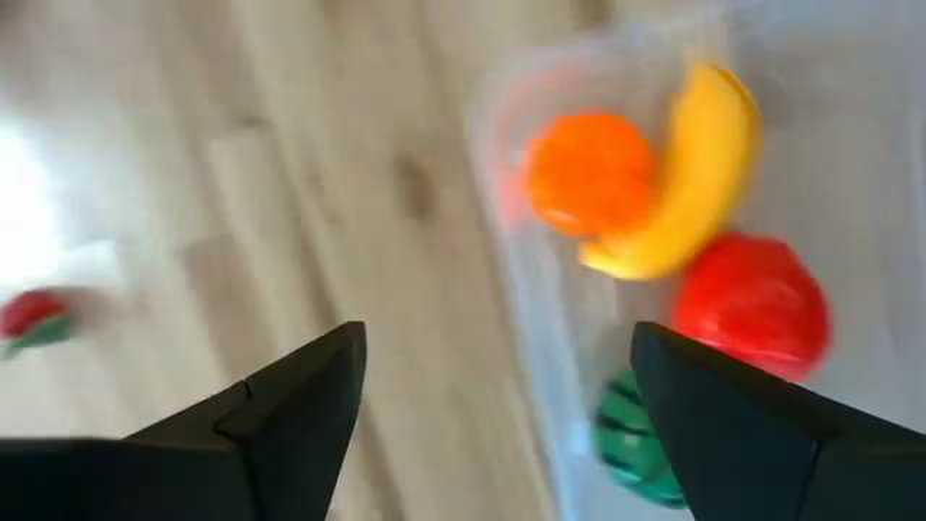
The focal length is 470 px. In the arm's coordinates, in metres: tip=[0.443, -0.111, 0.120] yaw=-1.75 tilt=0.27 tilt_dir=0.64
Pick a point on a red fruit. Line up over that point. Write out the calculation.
Red fruit: pixel (750, 301)
Spot straight below the gripper: (540, 261)
Offset right in the picture: about 0.081 m
Offset up in the picture: about -0.007 m
Picture right, in the arm's axes = (cos(yaw), sin(yaw)) = (cos(-1.75), sin(-1.75)) = (-0.178, -0.984)
Picture up, in the arm's axes = (-sin(yaw), cos(yaw)) = (0.984, -0.178)
Move = offset right * picture right + offset up * picture up = 0.081 * (-0.178, -0.984) + (-0.007) * (0.984, -0.178) = (-0.021, -0.078) m
Target = tip + move = (0.443, -0.111) + (-0.021, -0.078) = (0.422, -0.189) m
Length of the move = sqrt((-0.021)^2 + (-0.078)^2) = 0.081 m
Already lined up (within 0.02 m)? 0.081 >= 0.02, so no
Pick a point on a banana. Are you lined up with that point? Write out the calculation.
Banana: pixel (692, 171)
Spot straight below the gripper: (540, 261)
Offset right in the picture: about 0.058 m
Offset up in the picture: about 0.042 m
Picture right, in the arm's axes = (cos(yaw), sin(yaw)) = (cos(-1.75), sin(-1.75)) = (-0.178, -0.984)
Picture up, in the arm's axes = (-sin(yaw), cos(yaw)) = (0.984, -0.178)
Move = offset right * picture right + offset up * picture up = 0.058 * (-0.178, -0.984) + 0.042 * (0.984, -0.178) = (0.031, -0.065) m
Target = tip + move = (0.443, -0.111) + (0.031, -0.065) = (0.474, -0.176) m
Length of the move = sqrt(0.031^2 + (-0.065)^2) = 0.072 m
Lined up (within 0.02 m)? 0.072 >= 0.02, so no
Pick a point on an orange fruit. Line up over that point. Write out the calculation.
Orange fruit: pixel (592, 171)
Spot straight below the gripper: (540, 261)
Offset right in the picture: about 0.022 m
Offset up in the picture: about 0.043 m
Picture right, in the arm's axes = (cos(yaw), sin(yaw)) = (cos(-1.75), sin(-1.75)) = (-0.178, -0.984)
Picture up, in the arm's axes = (-sin(yaw), cos(yaw)) = (0.984, -0.178)
Move = offset right * picture right + offset up * picture up = 0.022 * (-0.178, -0.984) + 0.043 * (0.984, -0.178) = (0.038, -0.029) m
Target = tip + move = (0.443, -0.111) + (0.038, -0.029) = (0.481, -0.140) m
Length of the move = sqrt(0.038^2 + (-0.029)^2) = 0.048 m
Already lined up (within 0.02 m)? 0.048 >= 0.02, so no
